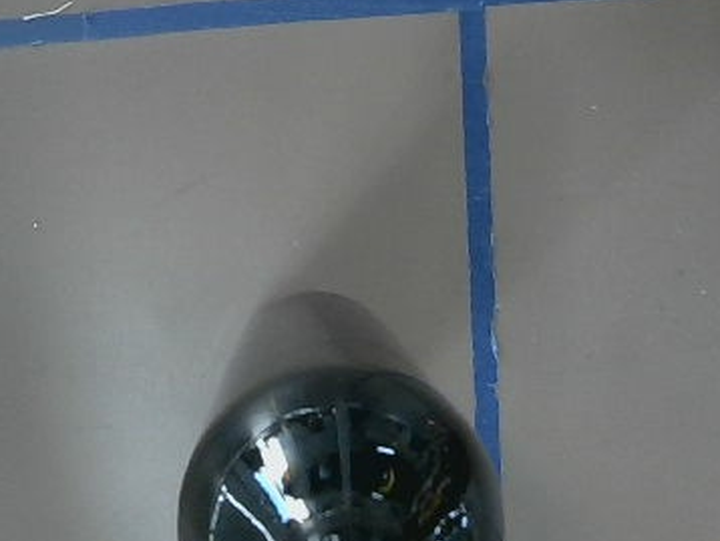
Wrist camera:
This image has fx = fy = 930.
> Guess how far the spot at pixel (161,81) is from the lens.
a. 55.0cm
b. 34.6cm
b.
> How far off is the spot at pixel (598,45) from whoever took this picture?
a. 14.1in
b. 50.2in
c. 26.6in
a.
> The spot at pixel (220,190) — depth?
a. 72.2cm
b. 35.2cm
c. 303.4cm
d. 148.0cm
b.
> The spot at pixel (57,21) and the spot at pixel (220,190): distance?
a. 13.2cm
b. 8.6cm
b.
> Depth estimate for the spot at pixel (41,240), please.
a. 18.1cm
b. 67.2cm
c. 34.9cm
c.
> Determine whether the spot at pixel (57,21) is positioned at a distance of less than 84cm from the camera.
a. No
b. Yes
b.
